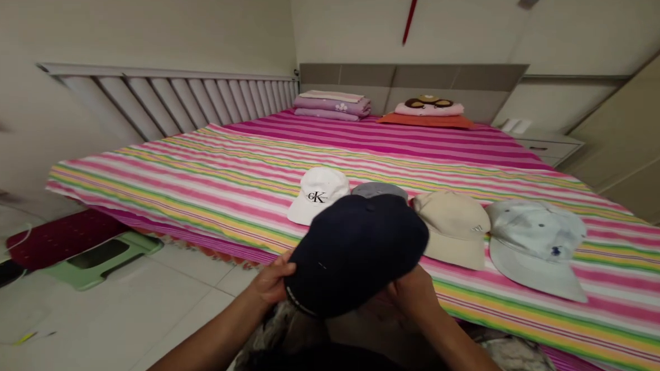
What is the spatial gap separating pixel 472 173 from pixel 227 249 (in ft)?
3.48

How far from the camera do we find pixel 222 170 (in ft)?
2.36

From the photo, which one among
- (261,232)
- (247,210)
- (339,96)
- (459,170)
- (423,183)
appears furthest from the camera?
(339,96)

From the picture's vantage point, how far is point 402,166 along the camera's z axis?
0.80 metres

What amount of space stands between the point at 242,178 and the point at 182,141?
598 millimetres

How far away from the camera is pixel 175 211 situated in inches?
20.84

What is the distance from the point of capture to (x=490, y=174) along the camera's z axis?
738mm

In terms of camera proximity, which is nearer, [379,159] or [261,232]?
[261,232]

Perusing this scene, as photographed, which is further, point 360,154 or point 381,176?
point 360,154

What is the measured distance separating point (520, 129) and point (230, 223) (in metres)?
2.46

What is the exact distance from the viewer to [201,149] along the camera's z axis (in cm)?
92.5

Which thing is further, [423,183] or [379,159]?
[379,159]

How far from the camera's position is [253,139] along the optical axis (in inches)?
42.26

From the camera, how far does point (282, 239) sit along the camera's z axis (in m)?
0.46

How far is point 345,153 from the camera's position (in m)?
0.91

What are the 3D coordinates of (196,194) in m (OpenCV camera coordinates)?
(-0.435, 0.040, 0.578)

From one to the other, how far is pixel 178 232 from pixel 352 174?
75.0cm

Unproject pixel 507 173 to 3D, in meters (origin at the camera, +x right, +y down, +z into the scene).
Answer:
(0.775, -0.069, 0.756)

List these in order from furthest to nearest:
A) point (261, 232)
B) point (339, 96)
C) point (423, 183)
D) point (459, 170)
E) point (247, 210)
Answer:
point (339, 96)
point (459, 170)
point (423, 183)
point (247, 210)
point (261, 232)

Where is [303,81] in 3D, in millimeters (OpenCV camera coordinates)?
(-287, -1521, 1942)

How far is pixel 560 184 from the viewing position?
2.293 ft

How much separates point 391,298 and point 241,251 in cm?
54.5

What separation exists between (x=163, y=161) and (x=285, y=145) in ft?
1.75
